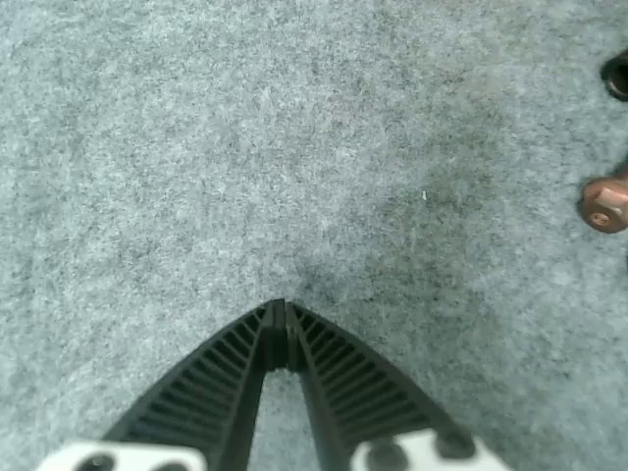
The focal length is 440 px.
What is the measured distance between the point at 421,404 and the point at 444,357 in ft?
0.227

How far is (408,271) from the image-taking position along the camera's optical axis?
0.515ft

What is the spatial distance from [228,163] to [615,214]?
0.448 feet

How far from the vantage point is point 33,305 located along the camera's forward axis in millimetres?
161

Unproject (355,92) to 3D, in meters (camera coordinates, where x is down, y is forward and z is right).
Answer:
(-0.057, 0.176, 0.017)

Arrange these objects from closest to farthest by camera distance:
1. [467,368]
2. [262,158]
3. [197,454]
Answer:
[197,454], [467,368], [262,158]

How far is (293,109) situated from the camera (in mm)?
176

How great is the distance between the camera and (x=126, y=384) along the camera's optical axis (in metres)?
0.151

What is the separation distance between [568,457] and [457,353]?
0.045m

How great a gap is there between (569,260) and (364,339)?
7.7cm

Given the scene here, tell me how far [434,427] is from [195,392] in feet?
0.154

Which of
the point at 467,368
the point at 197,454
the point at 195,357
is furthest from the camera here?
the point at 467,368

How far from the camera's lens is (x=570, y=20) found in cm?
18.0

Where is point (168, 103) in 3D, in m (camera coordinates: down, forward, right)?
(-0.053, 0.179, -0.058)

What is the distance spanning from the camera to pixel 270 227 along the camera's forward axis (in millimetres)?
164

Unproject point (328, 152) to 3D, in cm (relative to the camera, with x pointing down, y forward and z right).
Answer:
(-3.2, 17.0, 0.6)

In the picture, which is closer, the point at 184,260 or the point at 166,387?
the point at 166,387

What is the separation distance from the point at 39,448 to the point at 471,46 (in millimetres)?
216

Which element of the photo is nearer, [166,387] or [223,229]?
[166,387]

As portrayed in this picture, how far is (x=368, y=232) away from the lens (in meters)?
0.161

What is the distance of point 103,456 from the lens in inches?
2.74

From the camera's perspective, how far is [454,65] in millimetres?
177
